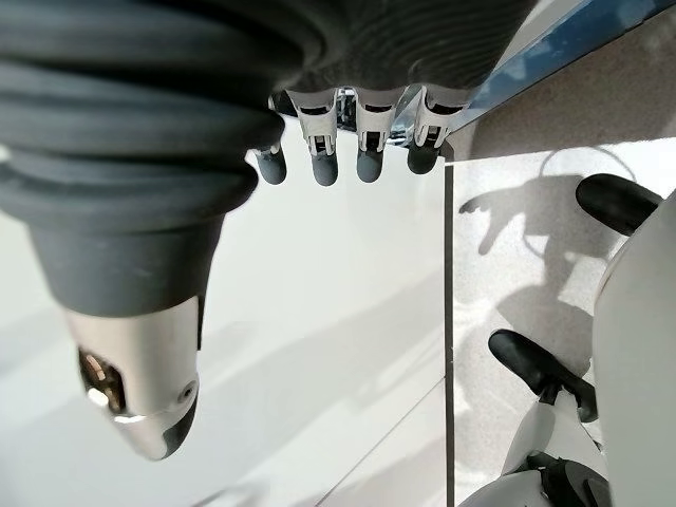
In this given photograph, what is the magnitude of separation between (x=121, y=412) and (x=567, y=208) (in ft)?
2.404

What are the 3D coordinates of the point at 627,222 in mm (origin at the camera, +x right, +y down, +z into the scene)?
(474, -74, 514)

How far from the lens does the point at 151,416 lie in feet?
0.242

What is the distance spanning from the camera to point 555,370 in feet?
1.947

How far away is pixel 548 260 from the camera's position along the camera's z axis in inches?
24.56

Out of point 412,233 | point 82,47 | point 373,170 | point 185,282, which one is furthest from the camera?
point 412,233

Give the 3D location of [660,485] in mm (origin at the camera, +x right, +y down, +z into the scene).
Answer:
(131, 83, 124)

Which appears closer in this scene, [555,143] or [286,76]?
[286,76]

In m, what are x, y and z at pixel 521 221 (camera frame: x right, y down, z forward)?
(0.389, -0.095, 0.653)

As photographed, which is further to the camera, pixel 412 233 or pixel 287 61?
pixel 412 233

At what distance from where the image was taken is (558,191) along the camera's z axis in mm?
612

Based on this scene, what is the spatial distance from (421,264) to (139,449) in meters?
0.528

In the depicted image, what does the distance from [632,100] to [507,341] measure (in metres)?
0.453

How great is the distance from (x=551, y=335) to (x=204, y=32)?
2.444ft

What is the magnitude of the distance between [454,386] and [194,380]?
0.775 metres

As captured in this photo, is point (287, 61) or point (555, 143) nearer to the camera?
point (287, 61)

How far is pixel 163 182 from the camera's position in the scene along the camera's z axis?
53 millimetres

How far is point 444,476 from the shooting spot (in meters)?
0.681

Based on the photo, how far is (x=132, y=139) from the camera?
4.9cm

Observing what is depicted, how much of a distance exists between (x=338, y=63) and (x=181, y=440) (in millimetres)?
100

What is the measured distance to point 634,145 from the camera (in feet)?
1.758

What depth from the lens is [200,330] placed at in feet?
0.246

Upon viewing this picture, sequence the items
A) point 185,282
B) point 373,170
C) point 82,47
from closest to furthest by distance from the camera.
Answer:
point 82,47 → point 185,282 → point 373,170
